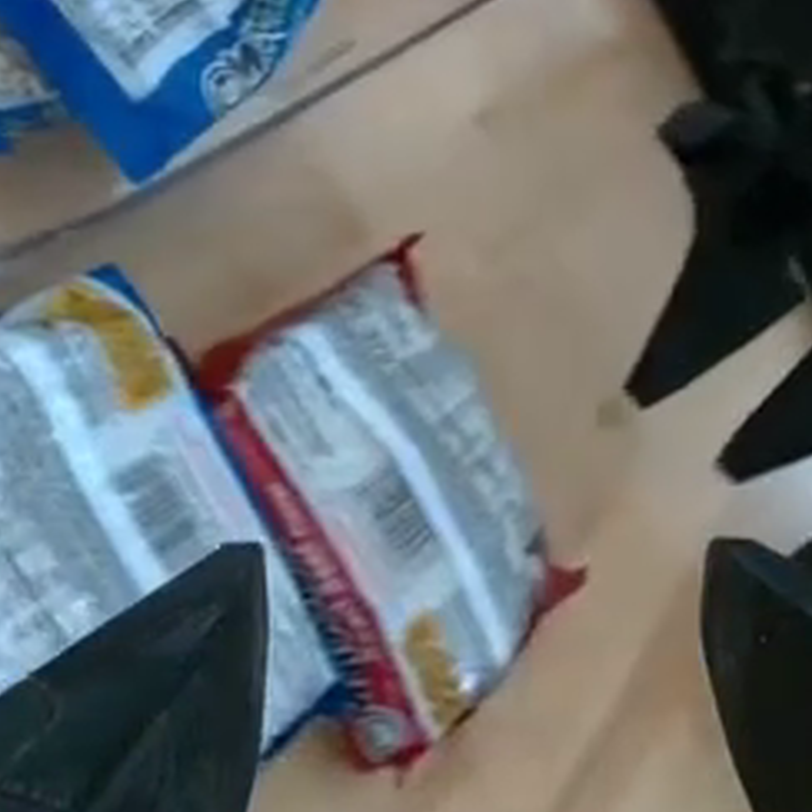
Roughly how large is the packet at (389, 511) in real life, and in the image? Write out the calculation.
Real size ≈ 12.1 cm
Opposite edges: (289, 314), (484, 696)
Size in the image = √((484 − 289)² + (696 − 314)²) = 429 px
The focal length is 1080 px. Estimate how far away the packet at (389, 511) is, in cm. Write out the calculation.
Distance from the camera = focal length × real size ÷ size in the image = 1080 × 12.1 ÷ 429 = 30.5 cm
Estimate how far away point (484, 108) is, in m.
0.431
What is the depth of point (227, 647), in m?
0.089
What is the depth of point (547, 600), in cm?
35.9
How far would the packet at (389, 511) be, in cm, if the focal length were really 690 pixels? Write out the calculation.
Distance from the camera = focal length × real size ÷ size in the image = 690 × 12.1 ÷ 429 = 19.5 cm
